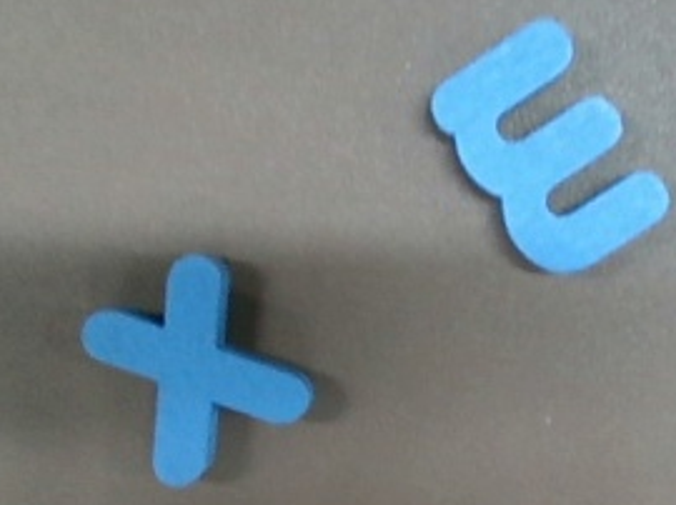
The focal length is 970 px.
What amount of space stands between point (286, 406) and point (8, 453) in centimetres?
5.0

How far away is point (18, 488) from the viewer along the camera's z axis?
16.6 cm

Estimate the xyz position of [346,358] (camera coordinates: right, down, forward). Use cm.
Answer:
(0.2, 1.8, 15.9)

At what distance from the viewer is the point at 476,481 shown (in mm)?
157

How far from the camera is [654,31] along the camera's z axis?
0.500ft

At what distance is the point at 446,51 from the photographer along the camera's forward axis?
0.156 m

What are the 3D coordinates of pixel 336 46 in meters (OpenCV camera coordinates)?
(0.000, -0.033, 0.158)

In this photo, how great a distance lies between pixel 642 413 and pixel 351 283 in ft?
0.171

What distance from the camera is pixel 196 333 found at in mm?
155

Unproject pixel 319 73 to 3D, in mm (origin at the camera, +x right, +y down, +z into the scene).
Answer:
(-3, -28, 158)

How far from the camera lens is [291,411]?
0.154 meters

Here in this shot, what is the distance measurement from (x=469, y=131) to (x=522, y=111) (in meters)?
0.011

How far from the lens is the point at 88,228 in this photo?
163 mm

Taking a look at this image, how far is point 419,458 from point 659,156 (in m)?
0.063

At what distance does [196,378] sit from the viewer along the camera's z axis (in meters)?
0.155

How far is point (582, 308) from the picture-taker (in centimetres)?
15.5

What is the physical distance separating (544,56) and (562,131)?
12 millimetres

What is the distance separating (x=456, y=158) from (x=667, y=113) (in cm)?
3.4
